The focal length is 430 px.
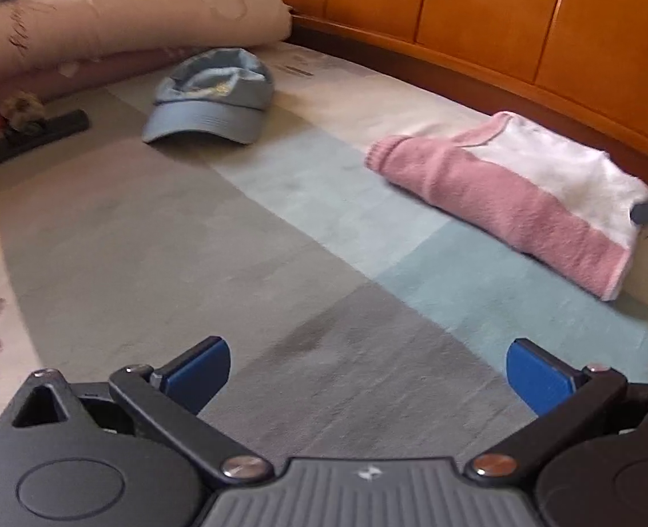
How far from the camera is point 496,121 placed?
503mm

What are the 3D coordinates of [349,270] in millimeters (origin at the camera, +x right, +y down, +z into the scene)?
(20, 5, 338)

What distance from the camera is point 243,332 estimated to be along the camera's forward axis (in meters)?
0.28

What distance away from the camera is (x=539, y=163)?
1.348 ft

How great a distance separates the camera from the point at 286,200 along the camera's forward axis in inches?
16.08

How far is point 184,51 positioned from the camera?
0.72 metres

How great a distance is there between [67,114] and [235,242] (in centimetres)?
39.2

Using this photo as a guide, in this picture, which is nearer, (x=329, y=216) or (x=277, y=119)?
(x=329, y=216)

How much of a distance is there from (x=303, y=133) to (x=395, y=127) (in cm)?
13.3

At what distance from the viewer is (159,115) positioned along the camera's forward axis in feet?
1.61

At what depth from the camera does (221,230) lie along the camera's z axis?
363mm

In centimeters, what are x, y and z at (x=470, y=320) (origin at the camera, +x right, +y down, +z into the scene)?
(10.9, 4.3, 30.3)

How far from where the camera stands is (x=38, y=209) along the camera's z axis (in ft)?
1.18

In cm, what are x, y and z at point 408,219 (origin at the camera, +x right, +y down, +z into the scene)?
(8.0, -4.2, 39.8)

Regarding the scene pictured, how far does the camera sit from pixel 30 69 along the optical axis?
506 mm

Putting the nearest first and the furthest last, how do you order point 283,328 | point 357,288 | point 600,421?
point 600,421 → point 283,328 → point 357,288

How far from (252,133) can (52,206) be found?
0.835ft

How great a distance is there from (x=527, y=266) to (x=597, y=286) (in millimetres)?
69

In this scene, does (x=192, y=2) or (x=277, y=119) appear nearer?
(x=277, y=119)

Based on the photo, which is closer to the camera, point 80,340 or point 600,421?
point 600,421

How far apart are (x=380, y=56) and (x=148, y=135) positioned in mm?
525

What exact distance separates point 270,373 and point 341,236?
0.15 meters

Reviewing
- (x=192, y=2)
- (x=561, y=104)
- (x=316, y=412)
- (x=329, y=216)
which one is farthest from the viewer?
(x=192, y=2)
